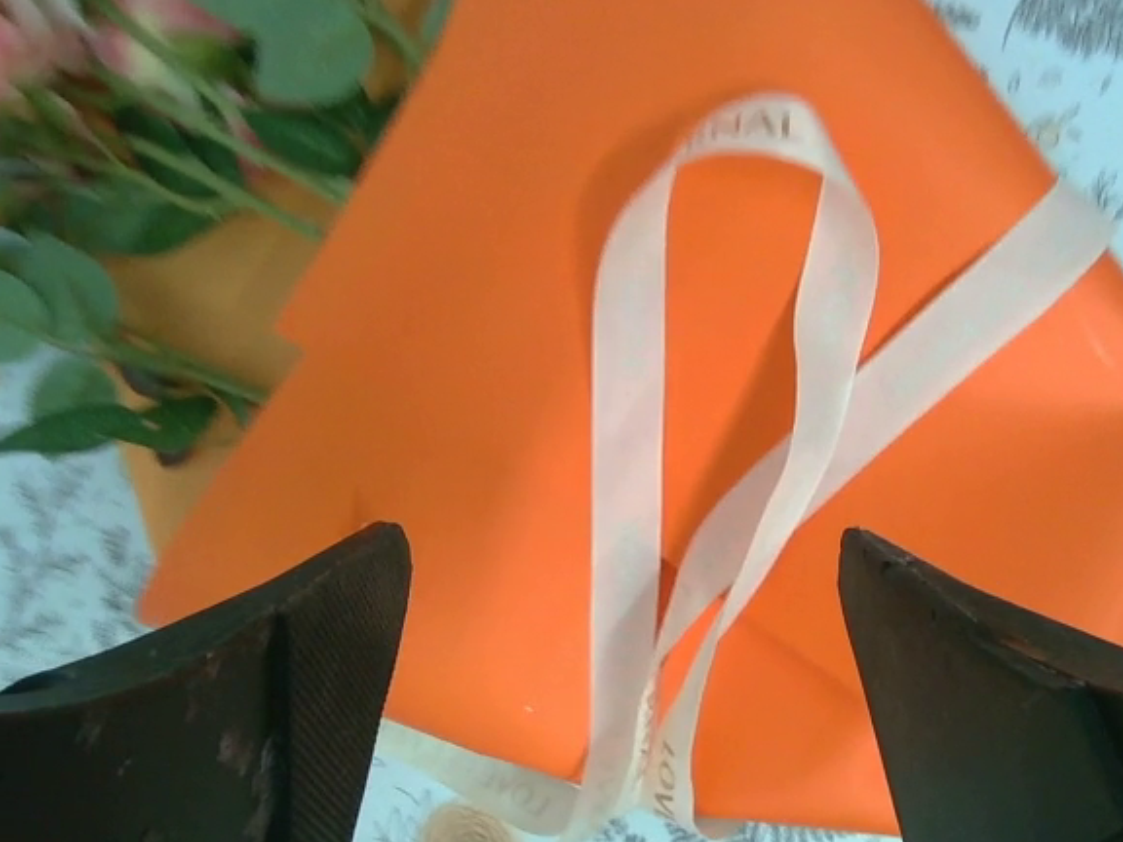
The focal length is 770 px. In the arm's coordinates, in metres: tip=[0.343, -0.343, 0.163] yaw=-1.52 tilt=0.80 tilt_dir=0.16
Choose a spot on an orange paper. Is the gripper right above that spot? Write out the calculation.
Orange paper: pixel (1075, 482)
Where the gripper would land: (664, 474)
Offset right in the picture ≈ 0.132 m
Offset up in the picture ≈ 0.000 m
Picture right, in the arm's axes = (cos(yaw), sin(yaw)) = (cos(-1.52), sin(-1.52)) = (0.051, -0.999)
Picture up, in the arm's axes = (-sin(yaw), cos(yaw)) = (0.999, 0.051)
Move = offset right · picture right + offset up · picture up = 0.132 · (0.051, -0.999) + 0.000 · (0.999, 0.051) = (0.007, -0.132) m
Goal = tip + move = (0.343, -0.343) + (0.007, -0.132) = (0.350, -0.475) m
Length of the move = √(0.007² + (-0.132)²) = 0.132 m
Lined up (within 0.02 m)? 0.132 ≥ 0.02, so no
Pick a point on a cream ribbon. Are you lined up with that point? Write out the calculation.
Cream ribbon: pixel (852, 410)
Where the gripper would land: (664, 474)
Offset right in the picture ≈ 0.062 m
Offset up in the picture ≈ 0.023 m
Picture right, in the arm's axes = (cos(yaw), sin(yaw)) = (cos(-1.52), sin(-1.52)) = (0.051, -0.999)
Picture up, in the arm's axes = (-sin(yaw), cos(yaw)) = (0.999, 0.051)
Move = offset right · picture right + offset up · picture up = 0.062 · (0.051, -0.999) + 0.023 · (0.999, 0.051) = (0.026, -0.061) m
Goal = tip + move = (0.343, -0.343) + (0.026, -0.061) = (0.369, -0.404) m
Length of the move = √(0.026² + (-0.061)²) = 0.066 m
Lined up (within 0.02 m)? 0.066 ≥ 0.02, so no
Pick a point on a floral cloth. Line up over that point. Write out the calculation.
Floral cloth: pixel (1118, 69)
Where the gripper would land: (664, 474)
Offset right in the picture ≈ 0.155 m
Offset up in the picture ≈ 0.139 m
Picture right, in the arm's axes = (cos(yaw), sin(yaw)) = (cos(-1.52), sin(-1.52)) = (0.051, -0.999)
Picture up, in the arm's axes = (-sin(yaw), cos(yaw)) = (0.999, 0.051)
Move = offset right · picture right + offset up · picture up = 0.155 · (0.051, -0.999) + 0.139 · (0.999, 0.051) = (0.147, -0.148) m
Goal = tip + move = (0.343, -0.343) + (0.147, -0.148) = (0.490, -0.491) m
Length of the move = √(0.147² + (-0.148)²) = 0.209 m
Lined up before the move (within 0.02 m)? 0.209 ≥ 0.02, so no
